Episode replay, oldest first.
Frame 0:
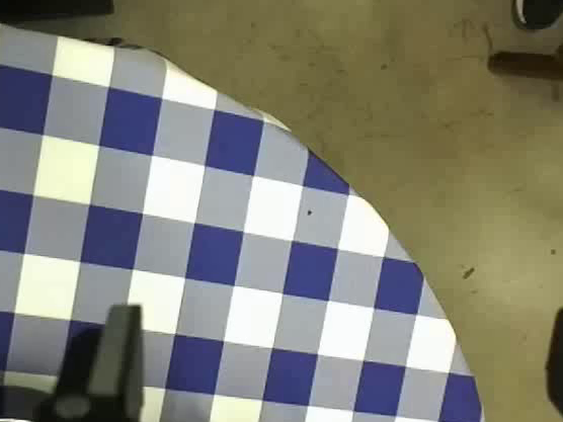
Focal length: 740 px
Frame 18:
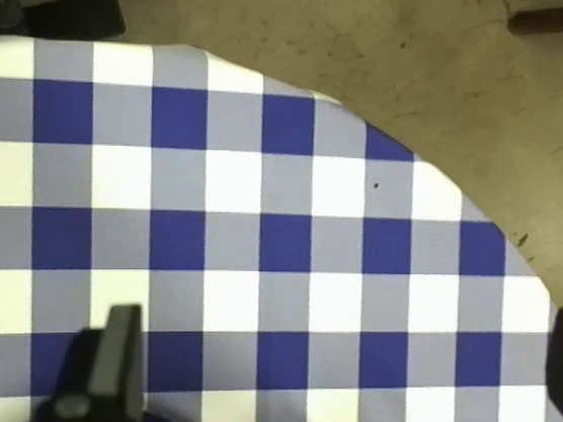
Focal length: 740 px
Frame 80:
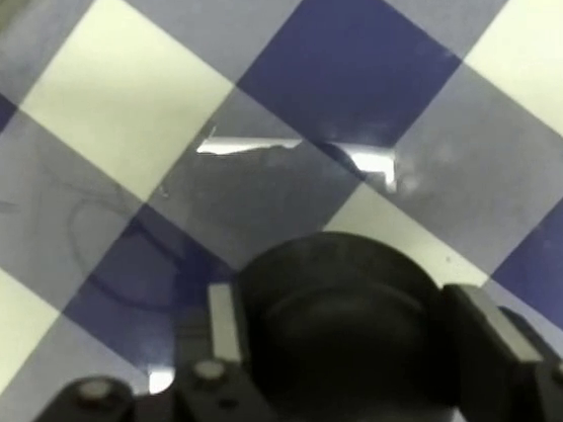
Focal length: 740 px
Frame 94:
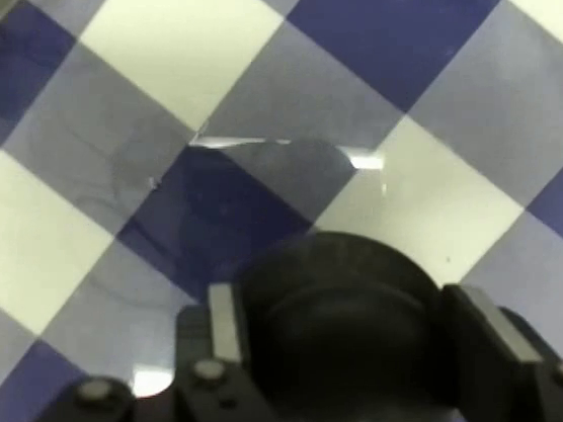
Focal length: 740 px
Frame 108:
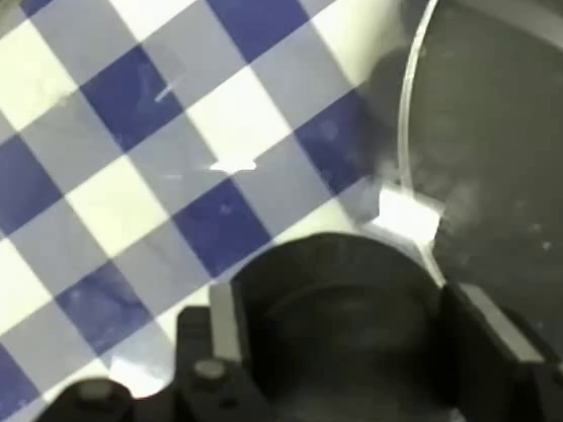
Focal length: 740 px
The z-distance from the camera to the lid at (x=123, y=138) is 40 cm.
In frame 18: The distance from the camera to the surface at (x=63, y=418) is 11 cm.
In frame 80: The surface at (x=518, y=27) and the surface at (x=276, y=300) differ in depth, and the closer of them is the surface at (x=276, y=300).
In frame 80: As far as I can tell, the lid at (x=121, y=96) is 21 cm from the camera.
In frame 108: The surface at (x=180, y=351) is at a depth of 14 cm.
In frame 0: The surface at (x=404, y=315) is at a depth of 62 cm.
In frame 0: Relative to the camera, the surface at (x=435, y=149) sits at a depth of 148 cm.
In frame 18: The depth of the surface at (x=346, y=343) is 56 cm.
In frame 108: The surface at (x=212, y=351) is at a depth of 14 cm.
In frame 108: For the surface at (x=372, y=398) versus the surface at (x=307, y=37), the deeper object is the surface at (x=307, y=37).
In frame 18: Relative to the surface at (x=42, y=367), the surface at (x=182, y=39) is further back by 79 cm.
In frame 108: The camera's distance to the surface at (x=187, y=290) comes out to 42 cm.
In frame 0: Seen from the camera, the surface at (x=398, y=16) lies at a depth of 144 cm.
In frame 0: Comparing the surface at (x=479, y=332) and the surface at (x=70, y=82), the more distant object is the surface at (x=479, y=332).
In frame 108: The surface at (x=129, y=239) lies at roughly 41 cm from the camera.
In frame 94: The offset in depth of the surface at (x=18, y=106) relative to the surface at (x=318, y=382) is 7 cm.
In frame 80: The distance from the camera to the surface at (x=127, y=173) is 21 cm.
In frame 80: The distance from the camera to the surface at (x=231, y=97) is 21 cm.
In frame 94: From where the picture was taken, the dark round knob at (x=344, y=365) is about 15 cm away.
